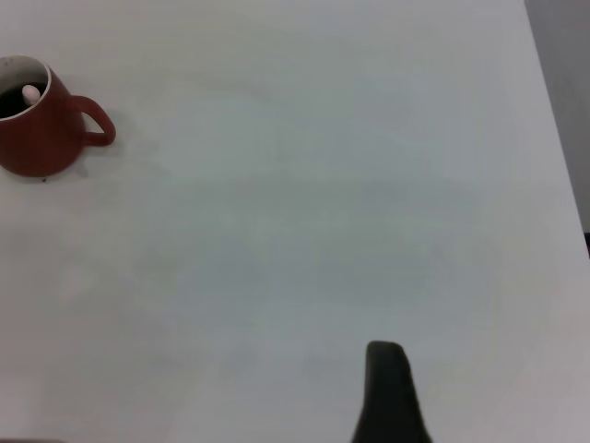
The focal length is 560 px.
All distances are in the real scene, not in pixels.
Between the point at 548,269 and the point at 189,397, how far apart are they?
0.340 m

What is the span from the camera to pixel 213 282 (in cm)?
50.9

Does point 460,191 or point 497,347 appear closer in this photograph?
point 497,347

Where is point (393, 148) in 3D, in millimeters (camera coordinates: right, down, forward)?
(108, -82, 587)

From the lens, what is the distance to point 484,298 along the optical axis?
505 millimetres

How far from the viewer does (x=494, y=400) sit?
18.13 inches

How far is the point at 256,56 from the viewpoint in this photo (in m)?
0.649

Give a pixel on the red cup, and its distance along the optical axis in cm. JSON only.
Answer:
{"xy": [37, 125], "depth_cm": 50.7}

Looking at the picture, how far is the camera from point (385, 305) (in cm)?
50.0

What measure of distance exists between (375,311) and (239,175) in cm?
19.3

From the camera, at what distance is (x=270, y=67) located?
64.1cm

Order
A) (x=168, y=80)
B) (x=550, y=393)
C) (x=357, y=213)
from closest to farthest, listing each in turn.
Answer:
1. (x=550, y=393)
2. (x=357, y=213)
3. (x=168, y=80)

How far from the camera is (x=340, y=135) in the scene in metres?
0.595

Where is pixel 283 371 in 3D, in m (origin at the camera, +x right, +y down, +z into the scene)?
(-0.005, 0.121, 0.470)

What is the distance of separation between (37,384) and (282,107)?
35.9cm

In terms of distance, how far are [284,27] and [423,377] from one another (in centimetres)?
43.3

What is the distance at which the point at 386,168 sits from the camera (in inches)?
22.60
